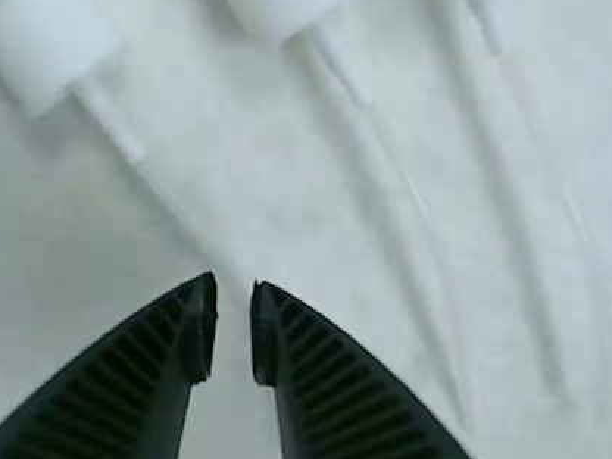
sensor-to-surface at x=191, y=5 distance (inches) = 5.2
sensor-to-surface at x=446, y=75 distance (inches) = 5.5
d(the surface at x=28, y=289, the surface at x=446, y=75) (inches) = 4.1
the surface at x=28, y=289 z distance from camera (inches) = 6.0
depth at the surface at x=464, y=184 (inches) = 5.8
